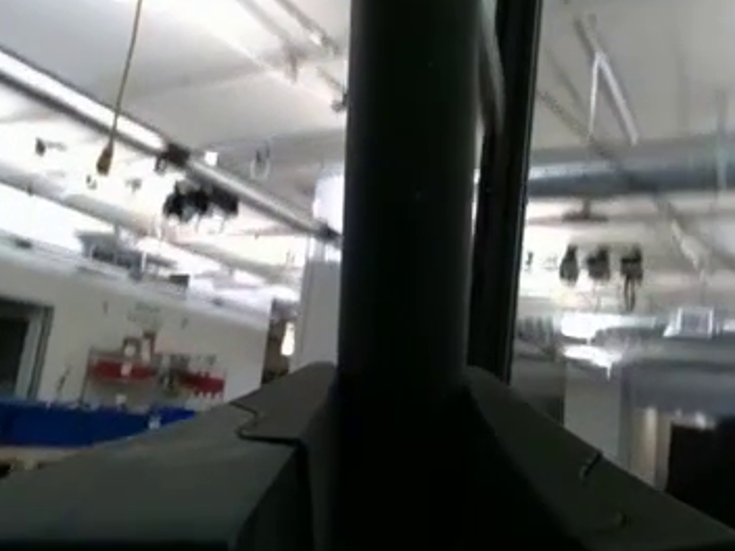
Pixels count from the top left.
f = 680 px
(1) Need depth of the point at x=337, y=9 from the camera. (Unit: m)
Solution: Around 3.227 m
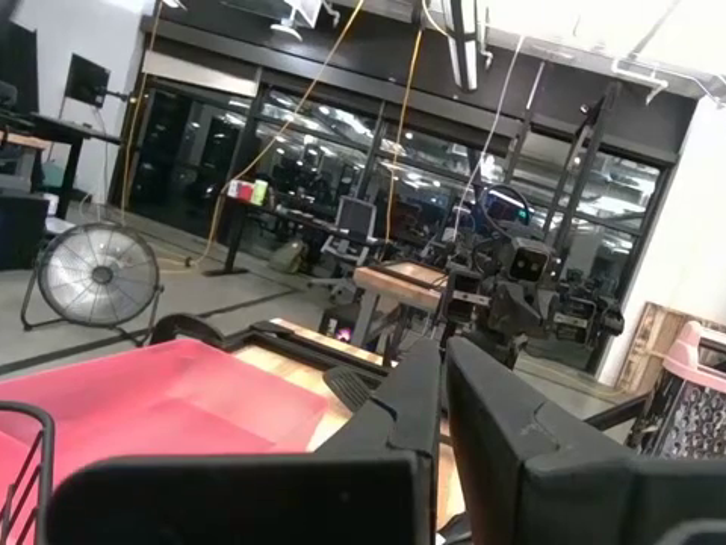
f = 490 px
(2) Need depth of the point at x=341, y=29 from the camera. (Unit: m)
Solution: Around 5.240 m
